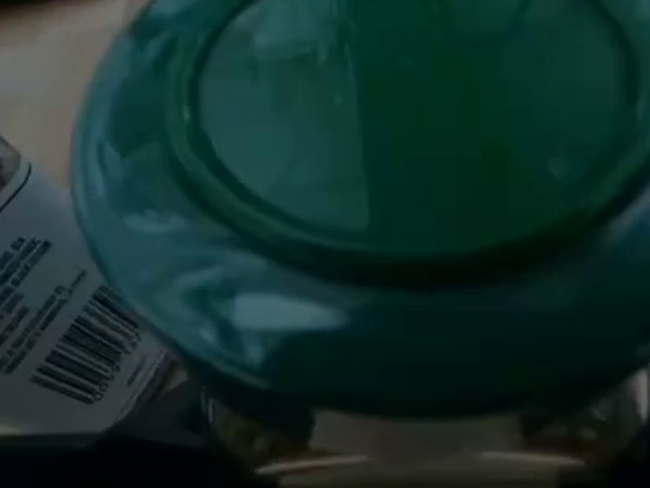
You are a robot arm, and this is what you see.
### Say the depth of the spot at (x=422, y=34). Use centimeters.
Around 6.3 centimeters

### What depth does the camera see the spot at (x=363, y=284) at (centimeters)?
Around 5.3 centimeters

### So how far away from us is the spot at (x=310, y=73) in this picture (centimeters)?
Around 6.3 centimeters

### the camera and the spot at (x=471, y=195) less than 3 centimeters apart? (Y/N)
N

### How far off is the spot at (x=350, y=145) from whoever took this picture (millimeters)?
Around 59 millimeters

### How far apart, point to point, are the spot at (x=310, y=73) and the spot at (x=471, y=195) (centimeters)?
Around 2.5 centimeters

